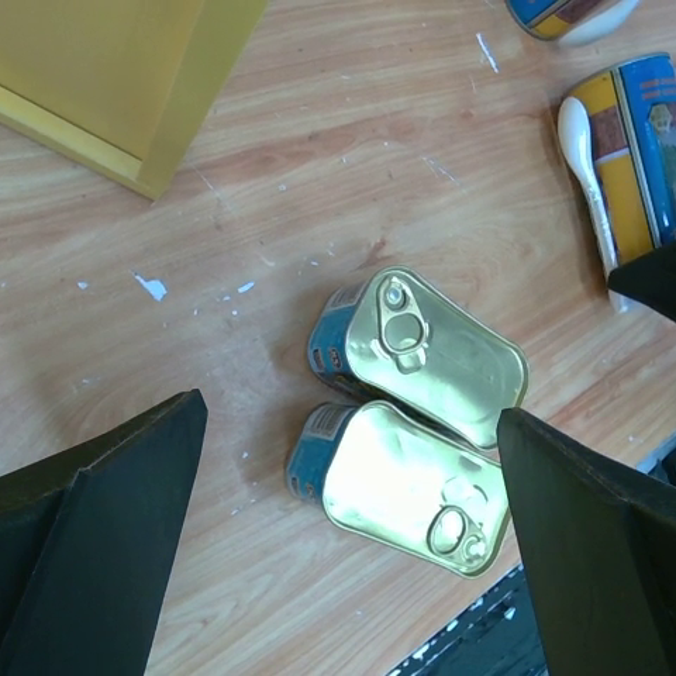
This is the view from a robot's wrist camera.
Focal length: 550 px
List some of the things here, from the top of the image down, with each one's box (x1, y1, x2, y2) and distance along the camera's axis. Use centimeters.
1. white plastic spoon: [558, 0, 639, 46]; 33.1 cm
2. white plastic spoon: [558, 97, 630, 313]; 32.9 cm
3. rectangular metal tin can: [308, 268, 528, 452]; 24.1 cm
4. rectangular metal tin can: [286, 401, 510, 577]; 23.2 cm

